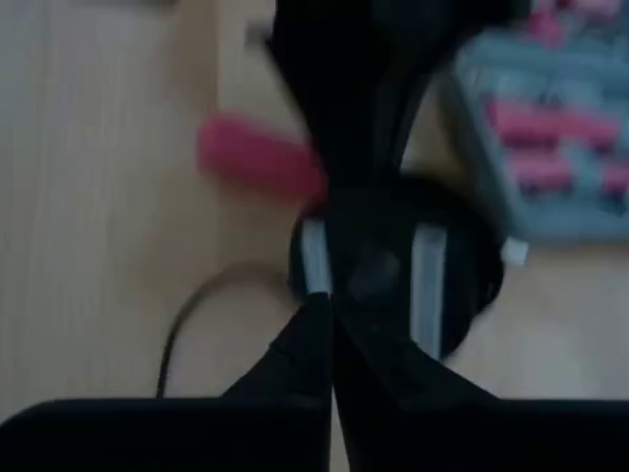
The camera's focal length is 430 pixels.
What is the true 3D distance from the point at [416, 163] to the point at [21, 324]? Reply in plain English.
My estimate is 20 cm.
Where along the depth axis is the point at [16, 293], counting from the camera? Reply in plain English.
14 cm or so.
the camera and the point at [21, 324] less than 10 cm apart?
no
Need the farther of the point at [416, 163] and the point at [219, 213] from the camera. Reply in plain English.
The point at [416, 163] is the farther one.
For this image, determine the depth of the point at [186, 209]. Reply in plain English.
It's 18 cm away.
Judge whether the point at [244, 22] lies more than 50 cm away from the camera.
no
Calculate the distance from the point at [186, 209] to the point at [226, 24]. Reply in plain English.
Around 13 cm, point to point.
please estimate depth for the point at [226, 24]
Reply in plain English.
Looks like 24 cm.
